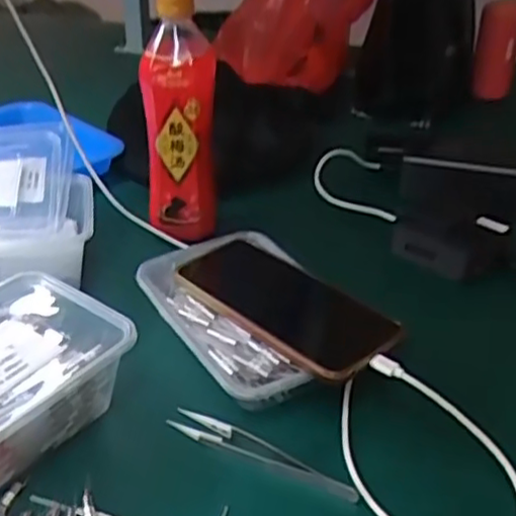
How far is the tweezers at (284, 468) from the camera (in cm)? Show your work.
Edges: (166, 420), (359, 498)
Physical span parallel to the image plane ≈ 12.8 cm
Apparent span = sqrt((359 - 166)^2 + (498 - 420)^2) = 208 px
Focal length ≈ 700 px
Distance = focal length * physical span / apparent span = 700 * 12.8 / 208 = 43.1 cm
